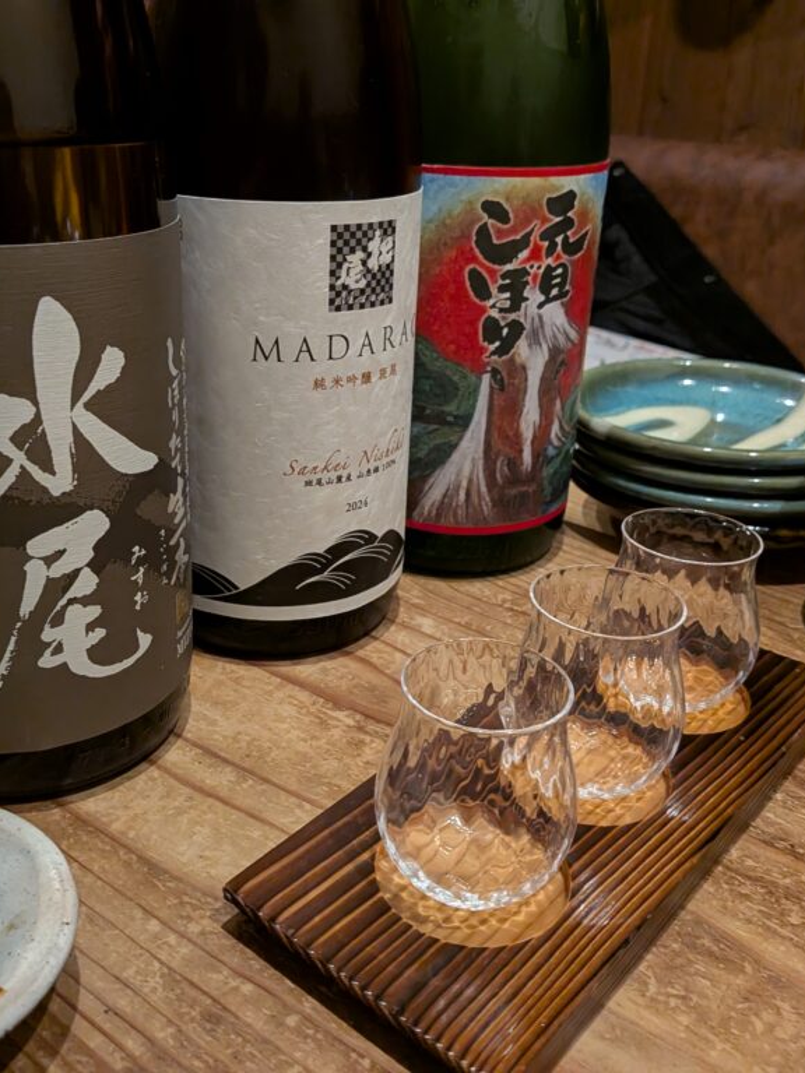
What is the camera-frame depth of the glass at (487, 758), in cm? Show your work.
Opposite edges: (475, 638), (475, 912)
Real size across the view ≈ 6.9 cm
Apparent size = 912 − 638 = 274 px
Focal length ≈ 990 px
Depth = focal length × real size / apparent size = 990 × 6.9 / 274 = 24.9 cm
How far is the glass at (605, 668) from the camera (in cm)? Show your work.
Opposite edges: (600, 565), (600, 800)
Real size across the view ≈ 6.8 cm
Apparent size = 800 − 565 = 235 px
Depth = focal length × real size / apparent size = 990 × 6.8 / 235 = 28.6 cm
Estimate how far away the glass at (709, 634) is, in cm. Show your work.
Opposite edges: (694, 509), (686, 734)
Real size across the view ≈ 7.5 cm
Apparent size = √((694 − 686)² + (734 − 509)²) = 225 px
Depth = focal length × real size / apparent size = 990 × 7.5 / 225 = 33.0 cm
